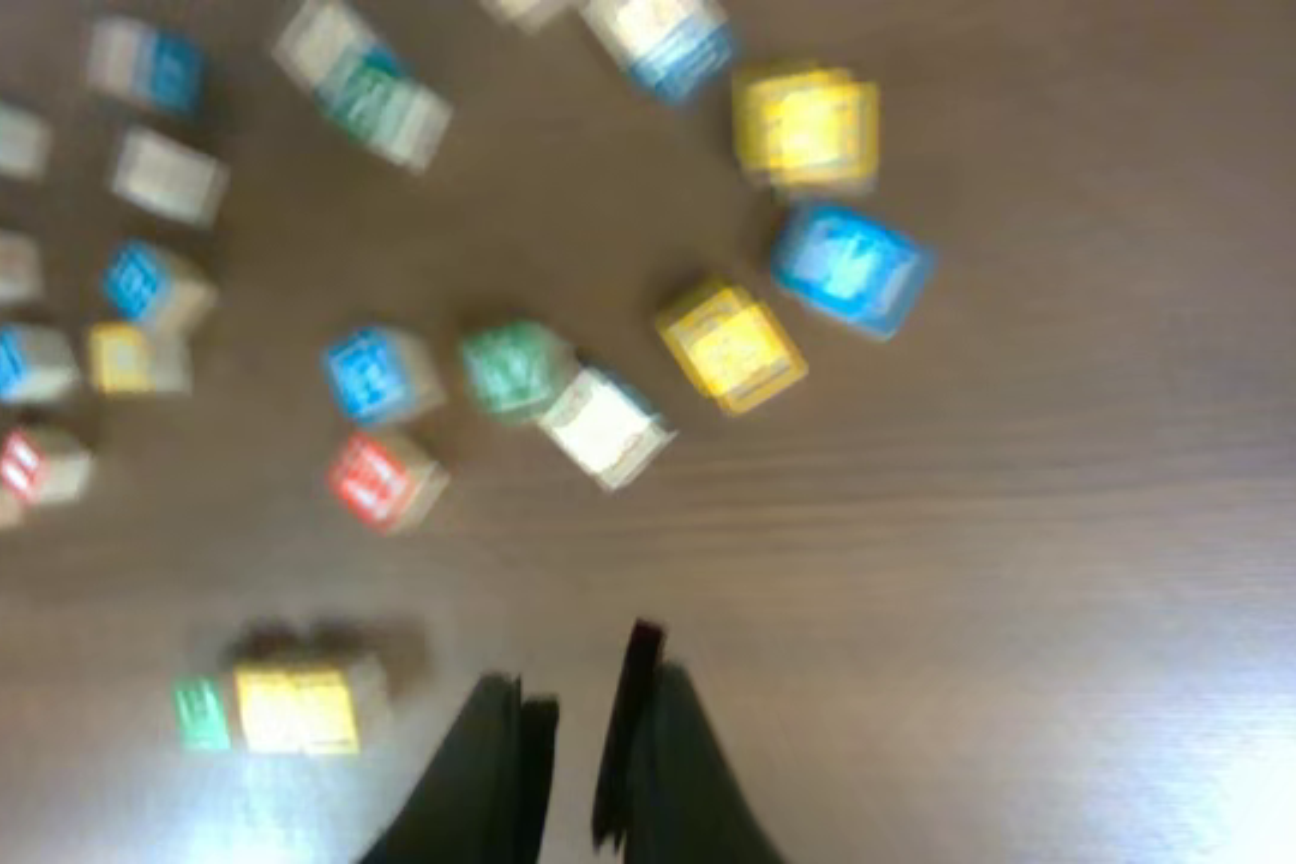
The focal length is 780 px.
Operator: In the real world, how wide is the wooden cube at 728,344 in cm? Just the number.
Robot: 3.6
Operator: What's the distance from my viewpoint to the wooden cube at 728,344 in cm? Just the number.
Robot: 27.5
